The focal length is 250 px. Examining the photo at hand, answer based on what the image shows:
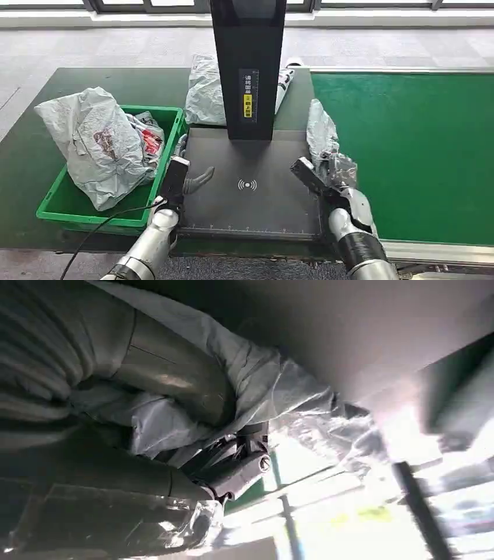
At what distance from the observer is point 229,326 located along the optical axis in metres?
0.15

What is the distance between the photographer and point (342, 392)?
0.24m

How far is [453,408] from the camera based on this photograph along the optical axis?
1.079ft
